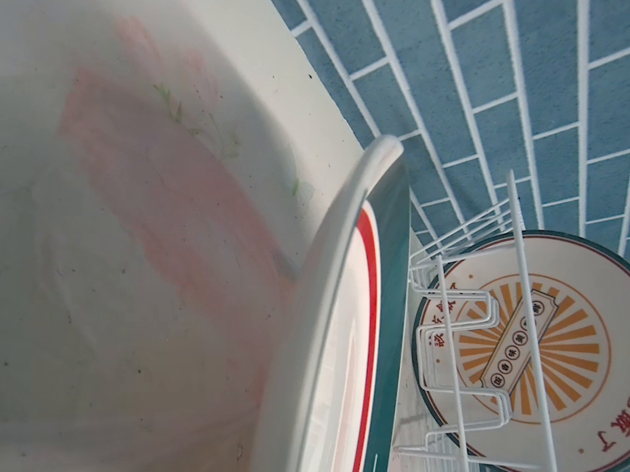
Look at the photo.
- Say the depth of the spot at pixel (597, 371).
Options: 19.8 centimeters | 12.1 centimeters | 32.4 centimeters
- 32.4 centimeters
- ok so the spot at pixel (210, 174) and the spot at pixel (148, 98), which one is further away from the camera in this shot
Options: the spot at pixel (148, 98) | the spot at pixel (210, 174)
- the spot at pixel (210, 174)
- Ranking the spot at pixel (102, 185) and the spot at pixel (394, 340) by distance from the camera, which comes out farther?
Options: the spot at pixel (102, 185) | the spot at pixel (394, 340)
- the spot at pixel (394, 340)
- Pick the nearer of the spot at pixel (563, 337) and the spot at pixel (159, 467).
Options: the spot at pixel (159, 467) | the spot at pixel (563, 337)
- the spot at pixel (159, 467)
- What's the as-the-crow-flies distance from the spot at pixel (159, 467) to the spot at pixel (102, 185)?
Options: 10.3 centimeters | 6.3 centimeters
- 10.3 centimeters
